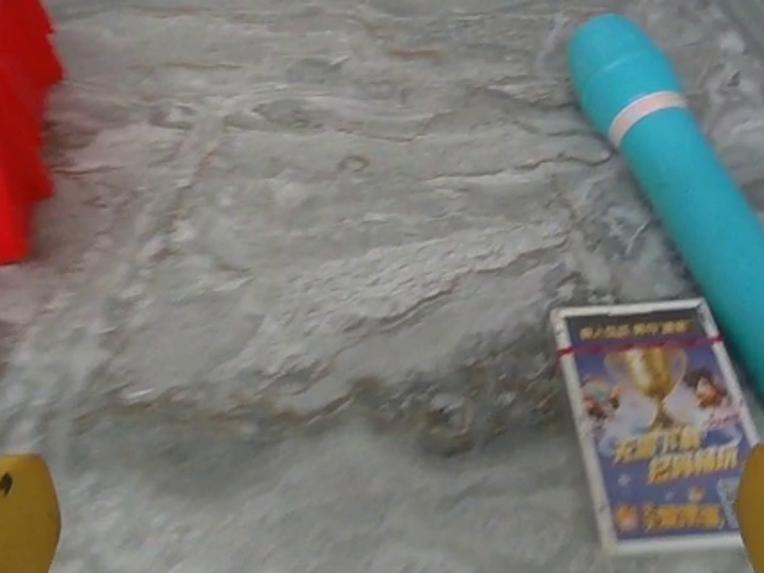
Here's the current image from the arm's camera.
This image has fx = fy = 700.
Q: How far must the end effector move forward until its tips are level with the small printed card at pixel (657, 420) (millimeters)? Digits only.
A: 117
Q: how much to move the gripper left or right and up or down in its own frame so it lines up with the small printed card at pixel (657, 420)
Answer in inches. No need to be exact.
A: right: 4 and down: 4
